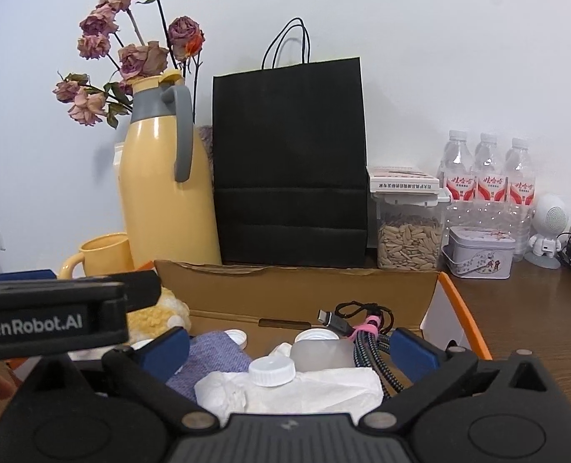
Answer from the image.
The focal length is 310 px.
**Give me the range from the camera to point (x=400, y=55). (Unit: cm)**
47.1 centimeters

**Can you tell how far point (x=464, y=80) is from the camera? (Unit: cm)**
44.8 centimeters

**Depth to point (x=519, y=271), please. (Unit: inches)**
16.4 inches

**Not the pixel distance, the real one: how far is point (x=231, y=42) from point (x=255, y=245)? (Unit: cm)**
41.8 centimeters

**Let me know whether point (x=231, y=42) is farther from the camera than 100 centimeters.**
nope

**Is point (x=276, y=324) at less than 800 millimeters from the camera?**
yep

